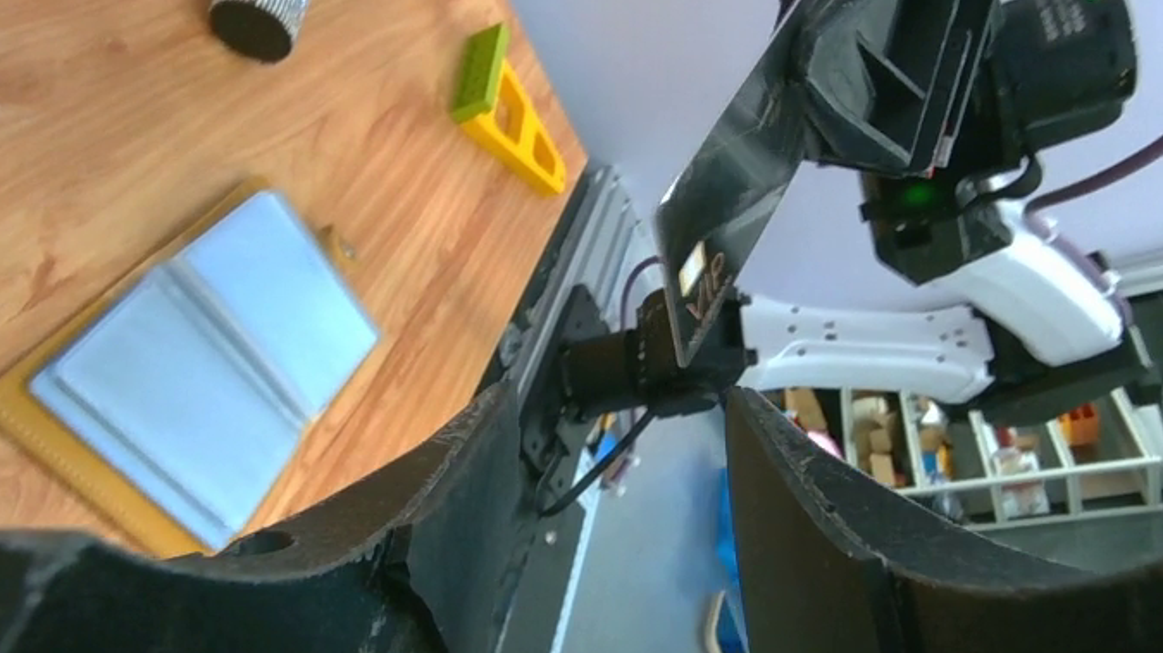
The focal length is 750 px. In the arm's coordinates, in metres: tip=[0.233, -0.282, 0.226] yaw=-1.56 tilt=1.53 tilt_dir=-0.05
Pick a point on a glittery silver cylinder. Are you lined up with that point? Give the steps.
Glittery silver cylinder: at (262, 0)
Spot straight below the gripper: (17, 548)
Offset right in the image ≈ -0.020 m (measured parallel to the ground, though from here the point appears right of the landing spot)
Offset up in the image ≈ 0.245 m
Image right, in the arm's axes = (cos(yaw), sin(yaw)) = (cos(-1.56), sin(-1.56)) = (0.011, -1.000)
Image up, in the arm's axes = (-sin(yaw), cos(yaw)) = (1.000, 0.011)
Move = offset right × image right + offset up × image up = -0.020 × (0.011, -1.000) + 0.245 × (1.000, 0.011) = (0.245, 0.023) m
Target = tip + move = (0.233, -0.282) + (0.245, 0.023) = (0.478, -0.259) m
Length of the move = √(0.245² + 0.023²) = 0.246 m
Lined up (within 0.02 m)? 0.246 ≥ 0.02, so no
